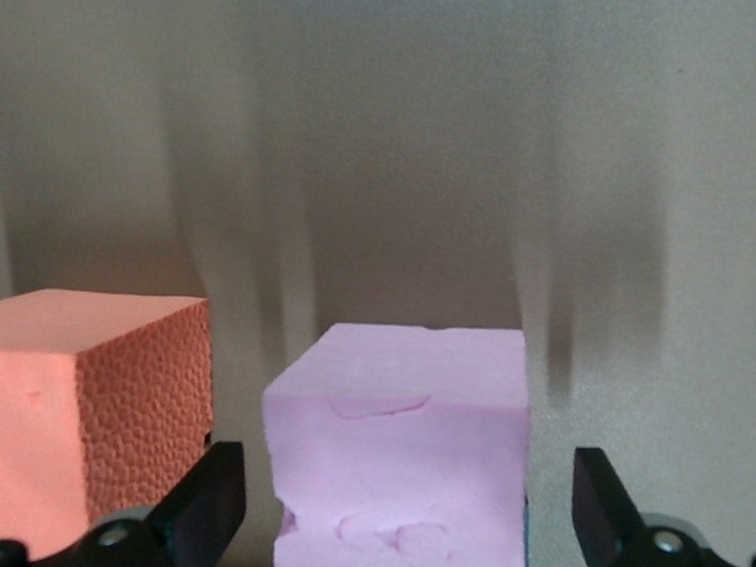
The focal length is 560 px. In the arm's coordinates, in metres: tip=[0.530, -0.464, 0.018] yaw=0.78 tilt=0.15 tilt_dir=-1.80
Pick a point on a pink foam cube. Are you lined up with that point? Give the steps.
Pink foam cube: pixel (402, 479)
Spot straight below the gripper: (410, 476)
Gap right in the image: about 0.006 m
Gap up in the image: about 0.020 m
Image right, in the arm's axes = (cos(yaw), sin(yaw)) = (cos(0.78), sin(0.78)) = (0.711, 0.703)
Image up, in the arm's axes = (-sin(yaw), cos(yaw)) = (-0.703, 0.711)
Move = gap right * image right + gap up * image up = 0.006 * (0.711, 0.703) + 0.020 * (-0.703, 0.711) = (-0.010, 0.018) m
New position = tip + move = (0.530, -0.464) + (-0.010, 0.018) = (0.520, -0.446) m
Distance to move = sqrt((-0.010)^2 + 0.018^2) = 0.021 m
Lined up (within 0.02 m)? 0.021 >= 0.02, so no
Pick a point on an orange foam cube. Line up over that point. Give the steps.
Orange foam cube: pixel (90, 411)
Spot straight below the gripper: (410, 476)
Gap right in the image: about -0.075 m
Gap up in the image: about 0.031 m
Image right, in the arm's axes = (cos(yaw), sin(yaw)) = (cos(0.78), sin(0.78)) = (0.711, 0.703)
Image up, in the arm's axes = (-sin(yaw), cos(yaw)) = (-0.703, 0.711)
Move = gap right * image right + gap up * image up = -0.075 * (0.711, 0.703) + 0.031 * (-0.703, 0.711) = (-0.075, -0.031) m
New position = tip + move = (0.530, -0.464) + (-0.075, -0.031) = (0.455, -0.495) m
Distance to move = sqrt((-0.075)^2 + (-0.031)^2) = 0.081 m
Lined up to begin with (within 0.02 m)? 0.081 >= 0.02, so no
